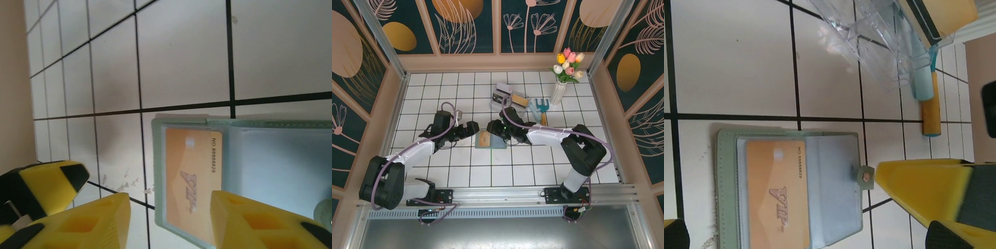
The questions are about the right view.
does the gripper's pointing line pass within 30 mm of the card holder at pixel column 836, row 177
no

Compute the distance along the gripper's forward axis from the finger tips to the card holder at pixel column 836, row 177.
roughly 0.122 m

